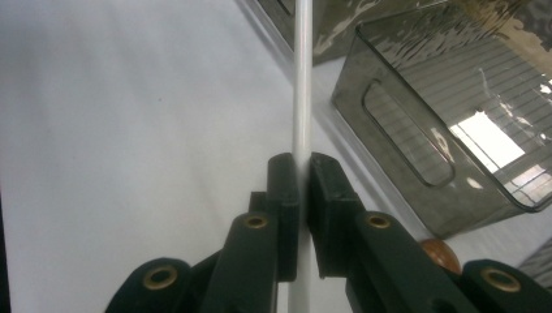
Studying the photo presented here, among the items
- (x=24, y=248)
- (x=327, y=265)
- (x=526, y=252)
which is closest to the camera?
(x=327, y=265)

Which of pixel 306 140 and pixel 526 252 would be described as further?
pixel 526 252

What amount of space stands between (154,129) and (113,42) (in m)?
0.114

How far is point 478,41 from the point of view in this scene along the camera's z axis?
0.323 meters

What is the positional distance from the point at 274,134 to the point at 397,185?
0.107 metres

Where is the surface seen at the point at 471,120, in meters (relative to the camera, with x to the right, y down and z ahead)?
(0.185, -0.034, 0.266)

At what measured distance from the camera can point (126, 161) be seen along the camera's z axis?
21.7cm

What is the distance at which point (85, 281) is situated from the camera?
0.576 ft

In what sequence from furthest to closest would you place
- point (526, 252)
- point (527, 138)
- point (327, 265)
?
point (527, 138)
point (526, 252)
point (327, 265)

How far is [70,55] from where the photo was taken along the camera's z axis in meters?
0.262

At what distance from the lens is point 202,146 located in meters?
0.229

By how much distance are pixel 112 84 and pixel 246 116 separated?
4.86 inches

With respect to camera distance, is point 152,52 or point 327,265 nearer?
point 327,265

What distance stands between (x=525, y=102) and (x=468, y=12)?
110mm

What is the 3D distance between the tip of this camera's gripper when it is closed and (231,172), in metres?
0.116

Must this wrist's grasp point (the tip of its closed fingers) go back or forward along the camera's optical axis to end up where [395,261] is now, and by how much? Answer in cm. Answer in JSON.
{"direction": "back", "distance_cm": 5.9}

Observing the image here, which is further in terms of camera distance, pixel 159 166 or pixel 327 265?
pixel 159 166

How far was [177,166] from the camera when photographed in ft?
0.717

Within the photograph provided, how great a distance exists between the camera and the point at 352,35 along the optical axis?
266mm

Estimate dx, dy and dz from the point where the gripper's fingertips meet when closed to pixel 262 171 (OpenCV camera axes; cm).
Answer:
(-1.9, 0.5, 11.1)

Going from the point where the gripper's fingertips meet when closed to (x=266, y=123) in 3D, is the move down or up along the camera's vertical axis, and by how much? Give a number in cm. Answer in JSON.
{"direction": "up", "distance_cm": 3.5}

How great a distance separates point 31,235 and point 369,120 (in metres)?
0.250

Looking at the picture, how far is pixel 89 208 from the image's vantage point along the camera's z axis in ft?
0.647

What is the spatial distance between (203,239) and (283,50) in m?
0.199

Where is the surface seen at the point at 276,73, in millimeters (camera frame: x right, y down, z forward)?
(1, -80, 273)

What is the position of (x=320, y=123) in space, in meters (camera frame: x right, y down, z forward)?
(0.040, -0.030, 0.250)

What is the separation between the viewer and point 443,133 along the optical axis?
0.536 ft
